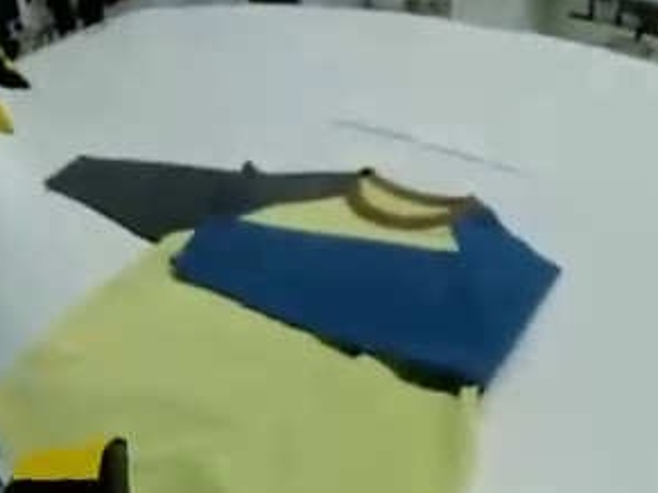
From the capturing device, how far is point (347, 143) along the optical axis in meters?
0.588

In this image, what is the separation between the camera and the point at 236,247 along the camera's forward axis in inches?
17.40

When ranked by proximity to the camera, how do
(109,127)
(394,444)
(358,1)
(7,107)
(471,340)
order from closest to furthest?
(394,444), (471,340), (109,127), (7,107), (358,1)

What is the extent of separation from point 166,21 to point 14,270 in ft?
4.231

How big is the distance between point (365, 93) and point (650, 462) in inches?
24.73

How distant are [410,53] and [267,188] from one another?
50.4cm

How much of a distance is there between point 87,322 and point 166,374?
11.1 centimetres

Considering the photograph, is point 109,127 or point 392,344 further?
point 109,127

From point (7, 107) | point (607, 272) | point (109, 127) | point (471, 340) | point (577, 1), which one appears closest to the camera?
point (471, 340)

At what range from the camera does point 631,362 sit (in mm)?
290

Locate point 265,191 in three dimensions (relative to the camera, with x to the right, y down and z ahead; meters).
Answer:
(-0.070, -0.060, 0.521)

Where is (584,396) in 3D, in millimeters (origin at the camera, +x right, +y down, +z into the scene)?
(169, 104, 279)

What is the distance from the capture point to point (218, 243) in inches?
17.66

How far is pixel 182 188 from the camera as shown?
549mm

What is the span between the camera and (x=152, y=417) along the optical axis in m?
0.311

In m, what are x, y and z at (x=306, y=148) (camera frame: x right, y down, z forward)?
(-0.030, -0.122, 0.590)

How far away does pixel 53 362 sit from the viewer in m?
0.356

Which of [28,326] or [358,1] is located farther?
[358,1]

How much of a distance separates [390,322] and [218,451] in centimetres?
15.4

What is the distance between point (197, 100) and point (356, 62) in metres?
0.294

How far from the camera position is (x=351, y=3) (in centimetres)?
294.9

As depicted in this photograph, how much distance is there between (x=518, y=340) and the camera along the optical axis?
0.325 meters

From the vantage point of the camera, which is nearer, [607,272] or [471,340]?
[471,340]
